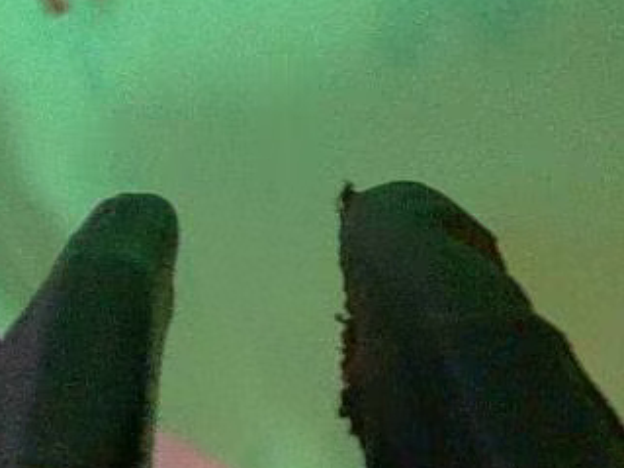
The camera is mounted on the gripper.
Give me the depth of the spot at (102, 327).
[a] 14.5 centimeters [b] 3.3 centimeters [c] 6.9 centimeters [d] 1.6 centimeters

[c]

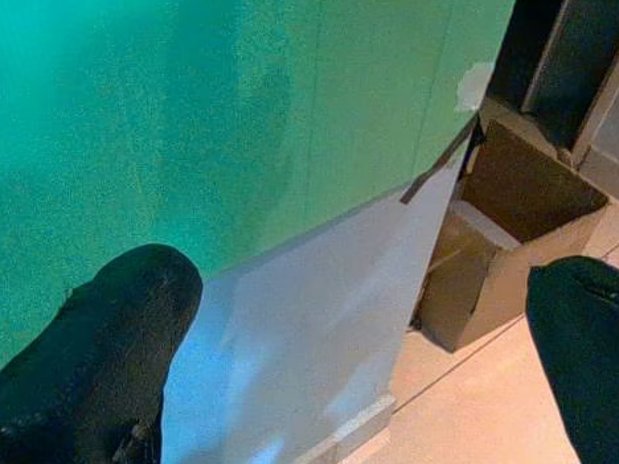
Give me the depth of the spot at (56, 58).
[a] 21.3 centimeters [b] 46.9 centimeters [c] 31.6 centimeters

[a]

